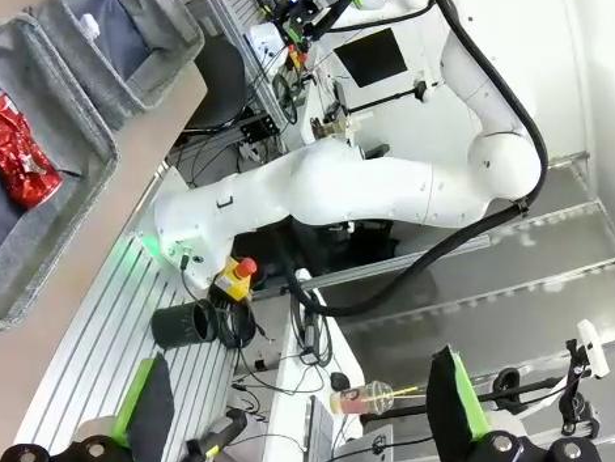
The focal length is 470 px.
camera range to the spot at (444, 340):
290.6 centimetres
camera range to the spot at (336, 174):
78.6 centimetres
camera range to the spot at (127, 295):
79.1 centimetres
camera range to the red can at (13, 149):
41.8 centimetres
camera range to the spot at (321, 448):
108.7 centimetres
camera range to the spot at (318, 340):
121.2 centimetres
